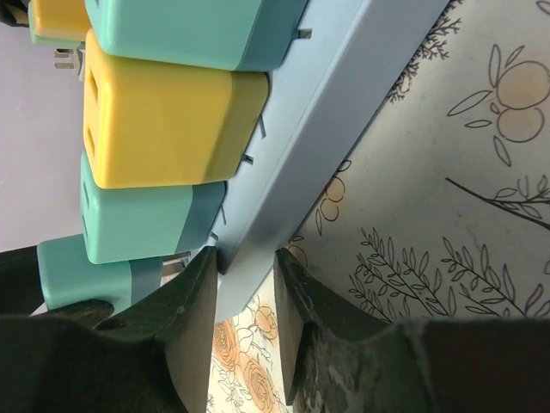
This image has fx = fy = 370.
camera distance the point at 261,227 minus the point at 195,54: 4.6 cm.
the point at 532,69 depth (from camera): 7.9 cm.
excess range of the point at 231,224 relative to the point at 490,27: 4.9 cm.
farther of the point at 282,212 and the point at 359,45: The point at 282,212.
true distance the point at 490,27 to the point at 261,227: 8.3 cm.
